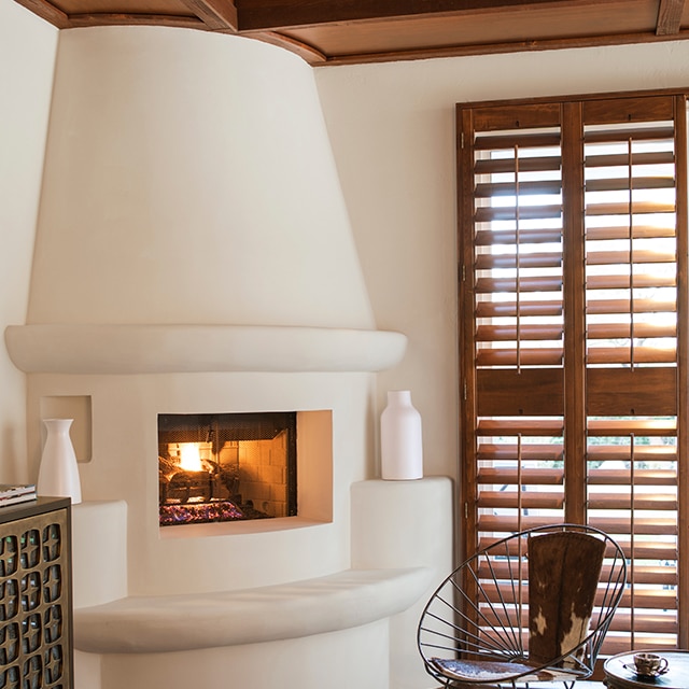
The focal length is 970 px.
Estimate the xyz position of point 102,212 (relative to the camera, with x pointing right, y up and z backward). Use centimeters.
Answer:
(-93, 51, -375)

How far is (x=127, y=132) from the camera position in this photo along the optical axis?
12.5 feet

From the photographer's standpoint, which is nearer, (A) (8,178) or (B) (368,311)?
(A) (8,178)

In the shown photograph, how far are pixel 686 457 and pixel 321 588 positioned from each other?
1575mm

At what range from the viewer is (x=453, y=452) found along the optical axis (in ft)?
14.0

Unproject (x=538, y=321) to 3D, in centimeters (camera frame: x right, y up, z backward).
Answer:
(82, 10, -412)

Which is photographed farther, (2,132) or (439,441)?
(439,441)

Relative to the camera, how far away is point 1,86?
3.48 m

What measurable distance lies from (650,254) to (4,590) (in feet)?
8.95

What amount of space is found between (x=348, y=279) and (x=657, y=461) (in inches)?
58.7

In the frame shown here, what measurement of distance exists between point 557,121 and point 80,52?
197cm

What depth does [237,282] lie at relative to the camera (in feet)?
12.5

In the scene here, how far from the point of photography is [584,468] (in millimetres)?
4020

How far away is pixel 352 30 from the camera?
13.1ft

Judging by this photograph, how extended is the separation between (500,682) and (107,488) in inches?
62.9

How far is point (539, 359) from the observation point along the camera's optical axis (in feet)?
13.3

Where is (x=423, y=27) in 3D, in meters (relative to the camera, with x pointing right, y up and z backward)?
(0.32, 1.30, -3.97)

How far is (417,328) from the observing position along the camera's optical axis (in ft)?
14.1

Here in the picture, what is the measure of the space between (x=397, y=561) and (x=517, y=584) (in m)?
0.51

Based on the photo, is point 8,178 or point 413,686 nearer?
point 8,178

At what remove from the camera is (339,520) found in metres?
4.03
